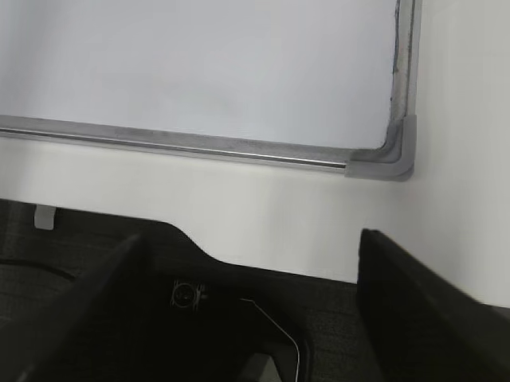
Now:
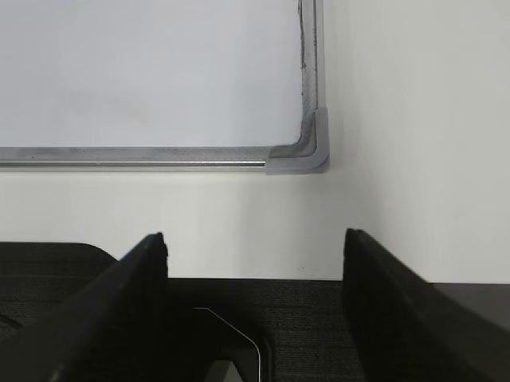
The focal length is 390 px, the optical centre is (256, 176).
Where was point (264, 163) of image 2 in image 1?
[345, 165]
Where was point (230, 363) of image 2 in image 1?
[269, 358]
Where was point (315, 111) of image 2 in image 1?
[403, 119]
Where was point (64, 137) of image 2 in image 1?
[155, 121]
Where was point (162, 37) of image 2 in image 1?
[254, 33]
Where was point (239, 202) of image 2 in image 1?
[314, 201]
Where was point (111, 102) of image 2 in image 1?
[201, 92]
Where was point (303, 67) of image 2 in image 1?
[394, 72]
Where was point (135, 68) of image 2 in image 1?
[227, 61]
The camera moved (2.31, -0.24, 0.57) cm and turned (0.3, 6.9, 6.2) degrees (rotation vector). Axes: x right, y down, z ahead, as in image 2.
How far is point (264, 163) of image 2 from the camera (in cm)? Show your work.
In image 1: (345, 165)
Lens distortion: small
With the camera's turn undone = (345, 165) rotated by (-0.3, -6.9, -6.2) degrees = (295, 160)
Parallax in x = 295 - 264 = 31 px
Pixels from centre = 295 - 256 = 39 px
Depth = (focal length * move right - pixels from centre * move ahead) / parallax = (390 * 2.31 - 39 * 0.57) / 31 = (900.9 - 22.23) / 31 = 878.67 / 31 = 28.3 cm
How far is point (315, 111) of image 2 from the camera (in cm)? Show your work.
In image 1: (403, 119)
Lens distortion: small
With the camera's turn undone = (403, 119) rotated by (-0.3, -6.9, -6.2) degrees = (345, 111)
Parallax in x = 345 - 315 = 30 px
Pixels from centre = 345 - 256 = 89 px
Depth = (focal length * move right - pixels from centre * move ahead) / parallax = (390 * 2.31 - 89 * 0.57) / 30 = (900.9 - 50.73) / 30 = 850.17 / 30 = 28.3 cm
